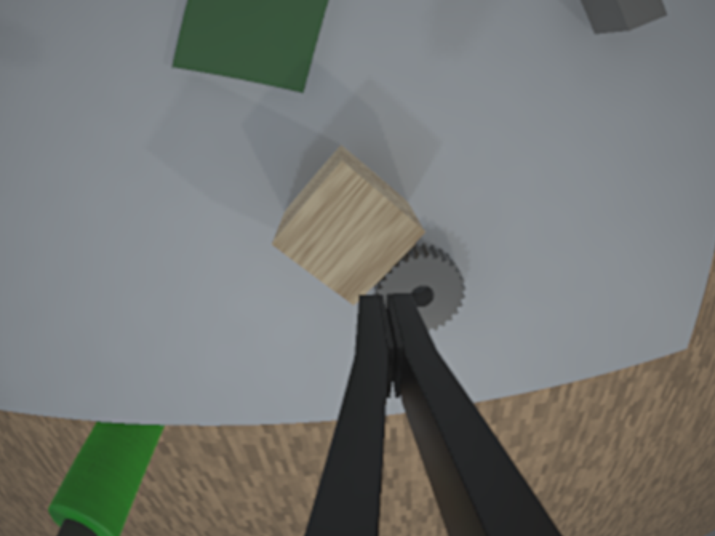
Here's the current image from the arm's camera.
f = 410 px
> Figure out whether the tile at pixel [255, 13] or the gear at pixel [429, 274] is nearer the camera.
the tile
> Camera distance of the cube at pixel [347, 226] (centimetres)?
16.5 centimetres
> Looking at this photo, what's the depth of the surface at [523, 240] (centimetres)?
22.1 centimetres
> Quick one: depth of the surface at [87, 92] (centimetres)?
17.2 centimetres
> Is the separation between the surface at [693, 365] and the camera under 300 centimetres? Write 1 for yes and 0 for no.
1
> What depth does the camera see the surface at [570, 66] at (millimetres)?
179 millimetres
